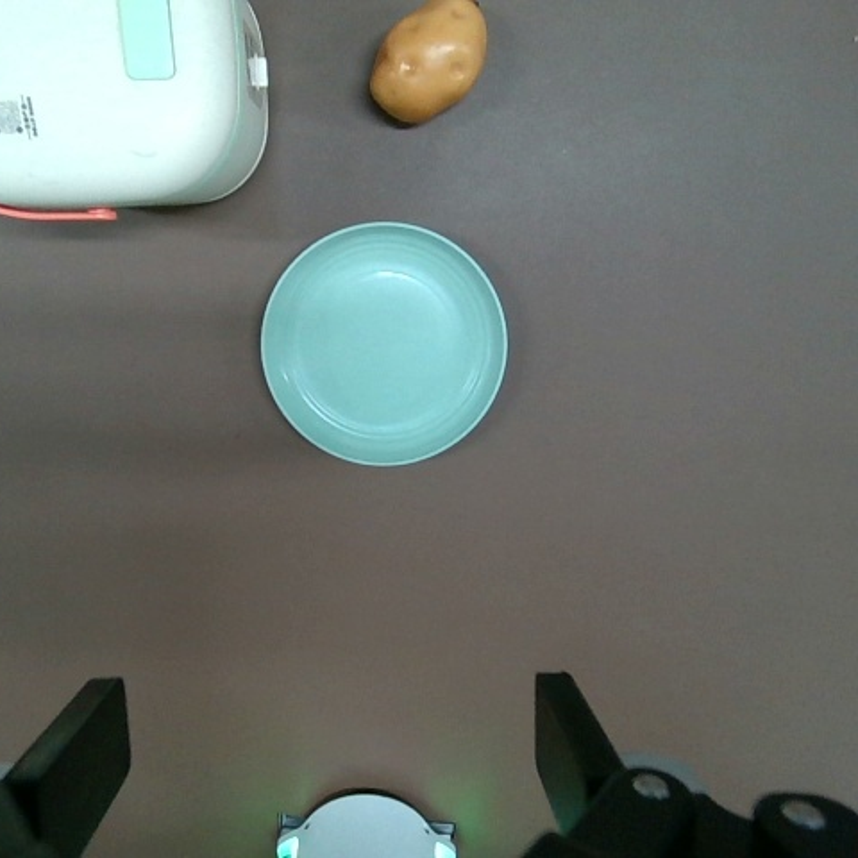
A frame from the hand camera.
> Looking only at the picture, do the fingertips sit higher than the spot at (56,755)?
Yes.
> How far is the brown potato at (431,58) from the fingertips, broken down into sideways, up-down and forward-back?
Right 4.2 cm, up 26.6 cm, forward 35.0 cm.
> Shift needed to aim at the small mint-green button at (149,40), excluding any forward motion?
Left 11.1 cm, up 22.7 cm.
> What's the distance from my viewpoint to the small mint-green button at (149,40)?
35.1 cm.
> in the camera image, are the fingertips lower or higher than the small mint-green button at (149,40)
Lower.
